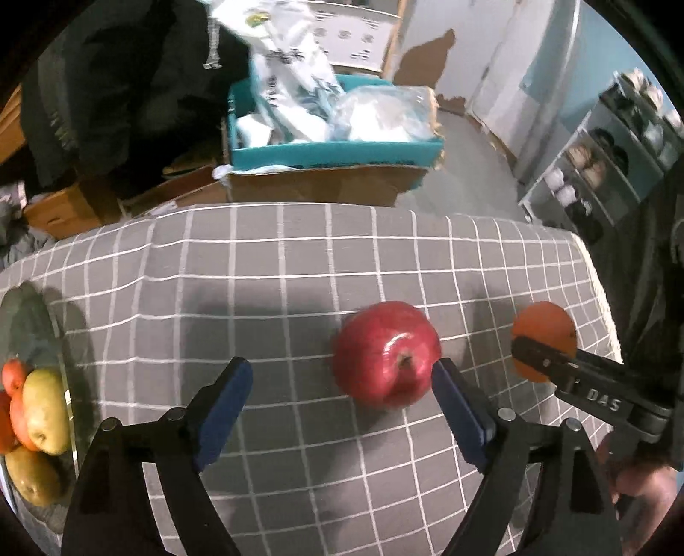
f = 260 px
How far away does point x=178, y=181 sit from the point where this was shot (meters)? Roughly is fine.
0.51 meters
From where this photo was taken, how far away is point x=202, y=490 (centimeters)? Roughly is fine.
4 centimeters
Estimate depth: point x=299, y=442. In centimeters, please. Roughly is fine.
16 centimeters
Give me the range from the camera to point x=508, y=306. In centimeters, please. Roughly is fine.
25 centimeters
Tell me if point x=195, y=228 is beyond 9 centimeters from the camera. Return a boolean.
true
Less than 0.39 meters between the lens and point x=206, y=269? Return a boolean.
true
